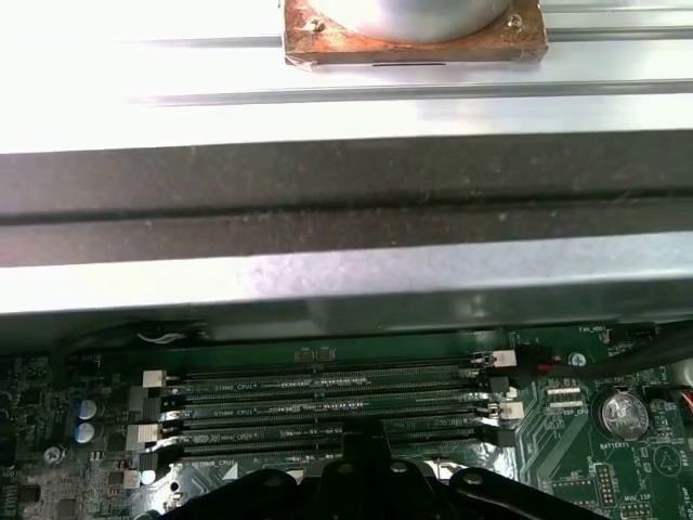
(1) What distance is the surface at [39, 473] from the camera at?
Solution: 17.4 centimetres.
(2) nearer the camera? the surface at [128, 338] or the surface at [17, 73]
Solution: The surface at [128, 338].
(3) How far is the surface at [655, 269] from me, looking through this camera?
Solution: 4.9 centimetres.
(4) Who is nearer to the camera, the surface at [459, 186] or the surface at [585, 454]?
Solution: The surface at [459, 186].
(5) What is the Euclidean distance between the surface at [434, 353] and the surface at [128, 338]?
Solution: 12.8 centimetres.
